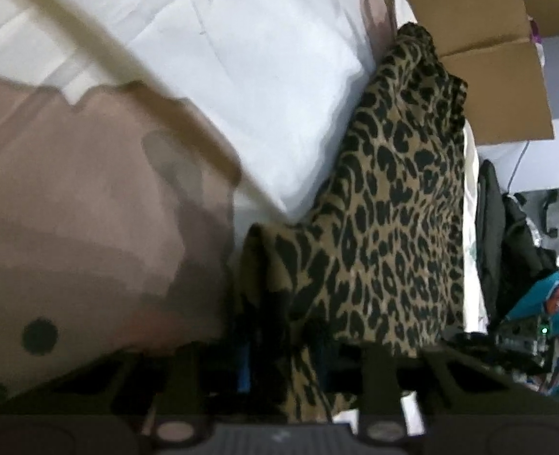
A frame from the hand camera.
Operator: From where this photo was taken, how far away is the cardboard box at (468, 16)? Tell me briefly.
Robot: About 18.9 inches from the camera.
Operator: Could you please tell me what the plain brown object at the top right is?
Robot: A cardboard box
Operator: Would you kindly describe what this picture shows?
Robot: A piece of leopard-print fabric lies across a surface covered with white and brownish cloth, with a cardboard box and some dark items off to the right and dark gripper parts along the bottom edge.
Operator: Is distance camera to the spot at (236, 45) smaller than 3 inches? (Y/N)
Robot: N.
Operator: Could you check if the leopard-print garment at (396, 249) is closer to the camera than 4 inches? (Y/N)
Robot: N.
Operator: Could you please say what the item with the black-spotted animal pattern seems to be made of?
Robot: It seems to be made of soft fabric.
